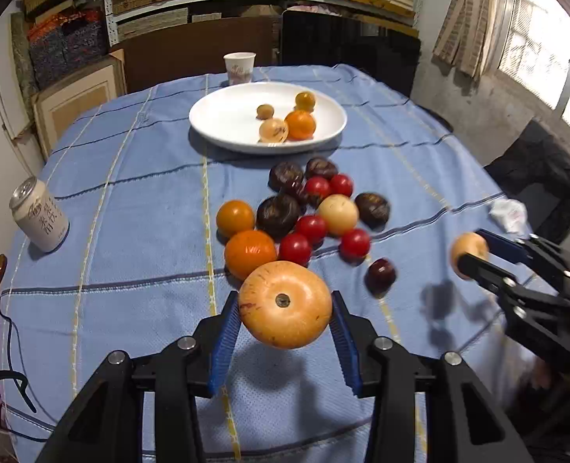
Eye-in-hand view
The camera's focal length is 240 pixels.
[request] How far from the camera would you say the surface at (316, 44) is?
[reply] The camera is 1027 mm from the surface at (316, 44).
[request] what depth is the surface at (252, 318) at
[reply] 96 mm from the camera.
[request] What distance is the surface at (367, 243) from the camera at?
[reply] Around 221 mm.
